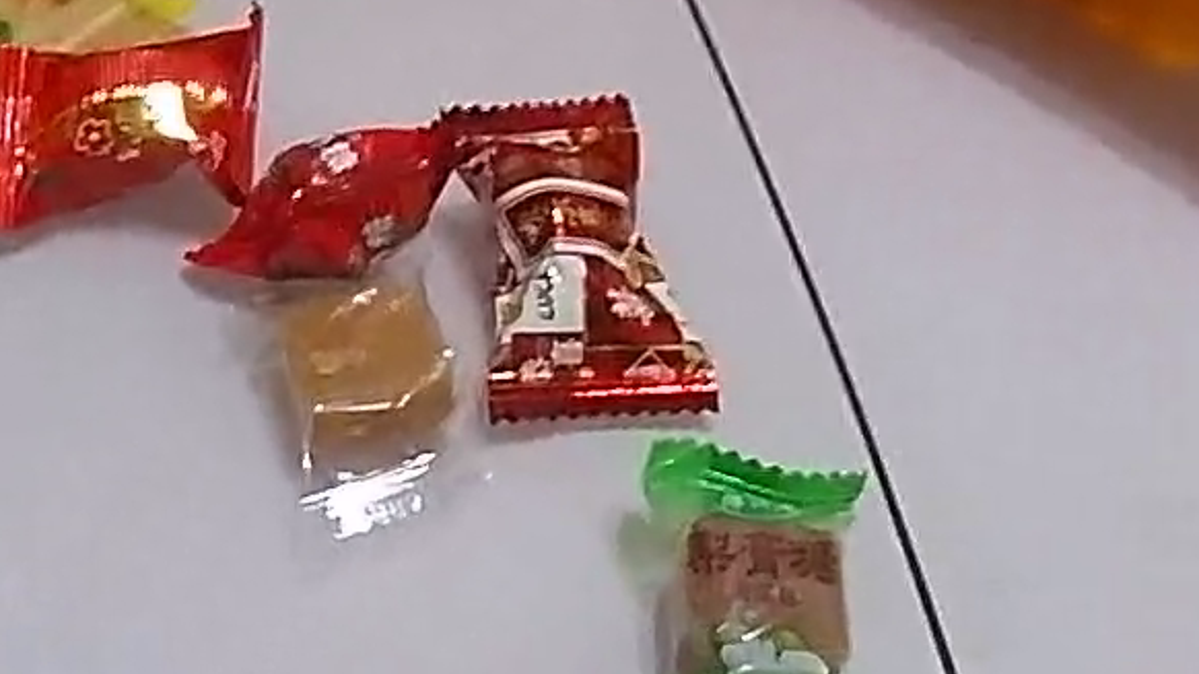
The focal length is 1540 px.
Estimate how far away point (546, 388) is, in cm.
21.6
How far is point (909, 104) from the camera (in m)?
0.27
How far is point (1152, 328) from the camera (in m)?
0.24
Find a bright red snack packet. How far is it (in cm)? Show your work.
Location: (351, 196)
Opposite edges: (311, 140), (325, 278)
Size in pixels = √((325 − 311)² + (278 − 140)²) = 139 px
Physical size ≈ 1.9 cm
Depth = focal length × physical size ÷ size in pixels = 1540 × 1.9 ÷ 139 = 21.1 cm
